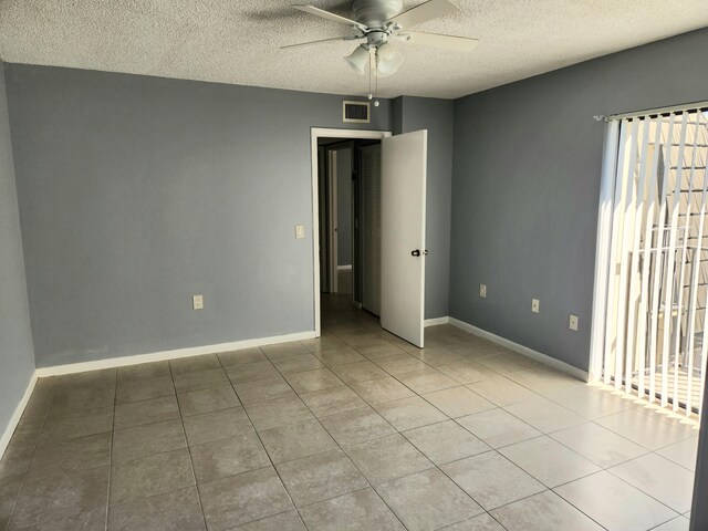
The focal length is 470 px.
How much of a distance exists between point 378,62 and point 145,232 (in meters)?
2.36

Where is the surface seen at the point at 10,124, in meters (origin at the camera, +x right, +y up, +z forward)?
(-2.42, 0.99, 3.33)

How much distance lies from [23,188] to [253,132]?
1.77 metres

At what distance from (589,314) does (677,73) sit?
5.44 feet

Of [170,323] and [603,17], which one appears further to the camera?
[170,323]

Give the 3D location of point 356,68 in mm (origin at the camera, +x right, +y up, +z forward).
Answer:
(15, 1061, 2543)

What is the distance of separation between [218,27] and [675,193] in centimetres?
279

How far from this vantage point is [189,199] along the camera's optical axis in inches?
155

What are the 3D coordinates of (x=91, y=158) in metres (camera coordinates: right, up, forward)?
(-1.99, 0.81, 3.59)

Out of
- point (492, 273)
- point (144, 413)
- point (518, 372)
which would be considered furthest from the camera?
point (492, 273)

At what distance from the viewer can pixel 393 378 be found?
3.59 m

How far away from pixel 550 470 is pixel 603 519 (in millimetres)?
371

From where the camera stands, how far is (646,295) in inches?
124

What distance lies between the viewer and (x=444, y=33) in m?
2.77

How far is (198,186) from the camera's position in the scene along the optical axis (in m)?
3.95

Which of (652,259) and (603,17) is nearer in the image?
(603,17)

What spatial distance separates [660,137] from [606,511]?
231 centimetres

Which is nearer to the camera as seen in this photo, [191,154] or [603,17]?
[603,17]

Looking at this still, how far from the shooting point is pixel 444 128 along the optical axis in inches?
187

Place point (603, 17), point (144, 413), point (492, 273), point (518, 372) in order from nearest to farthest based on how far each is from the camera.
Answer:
point (603, 17) < point (144, 413) < point (518, 372) < point (492, 273)

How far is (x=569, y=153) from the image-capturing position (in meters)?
3.53

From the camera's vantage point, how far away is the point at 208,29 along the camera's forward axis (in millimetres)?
2604

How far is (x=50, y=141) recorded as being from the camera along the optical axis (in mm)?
3459
